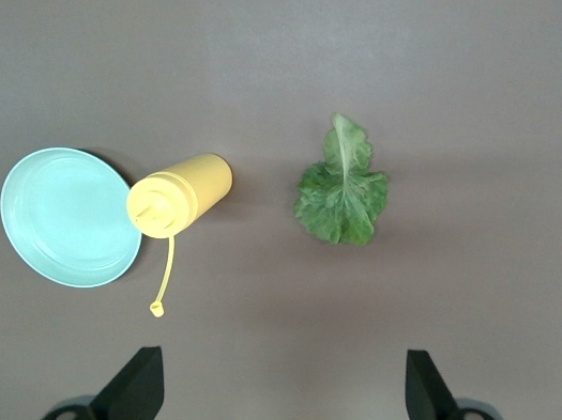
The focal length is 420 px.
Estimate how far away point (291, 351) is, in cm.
61.7
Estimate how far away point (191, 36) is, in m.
0.51
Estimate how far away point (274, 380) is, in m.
0.63
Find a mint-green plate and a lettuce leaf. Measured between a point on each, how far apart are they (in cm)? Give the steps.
Mint-green plate: pixel (67, 223), depth ≈ 58.2 cm
Lettuce leaf: pixel (340, 202), depth ≈ 53.8 cm
Gap across the image ≈ 38.4 cm
Depth gap = 58.2 - 53.8 = 4.4 cm
Distance = √(gap across the image² + depth gap²) = √(38.4² + 4.4²) = 38.7 cm
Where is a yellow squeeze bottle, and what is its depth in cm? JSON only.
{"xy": [171, 197], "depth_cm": 39.3}
